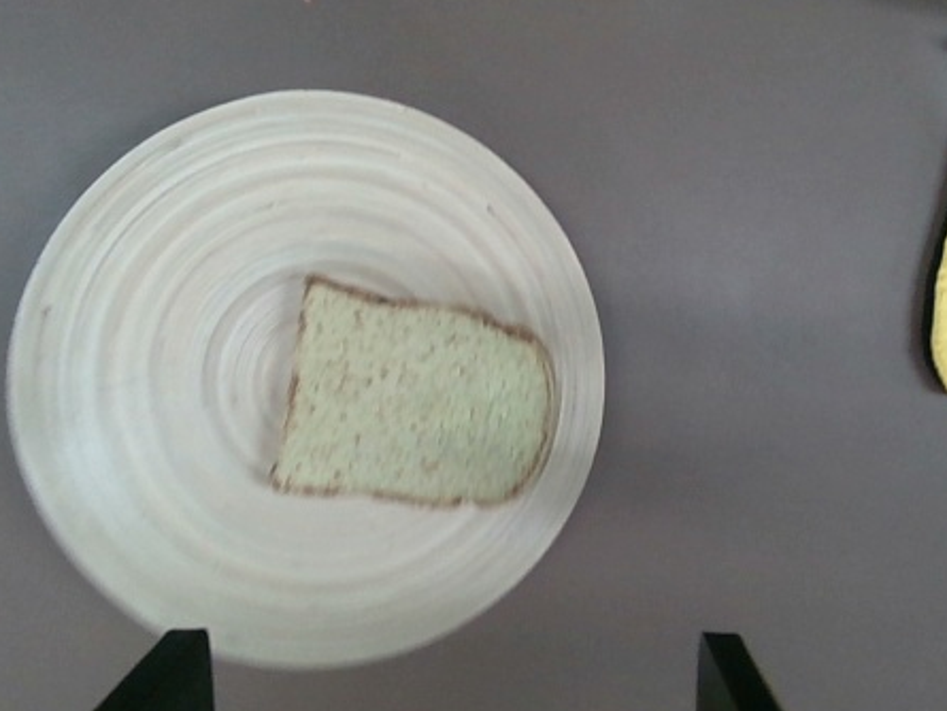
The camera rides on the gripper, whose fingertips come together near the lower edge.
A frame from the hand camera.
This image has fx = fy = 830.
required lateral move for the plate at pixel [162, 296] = left
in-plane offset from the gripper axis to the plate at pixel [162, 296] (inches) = 6.7 to the left, 3.0 up
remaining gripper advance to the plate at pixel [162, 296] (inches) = 10.8
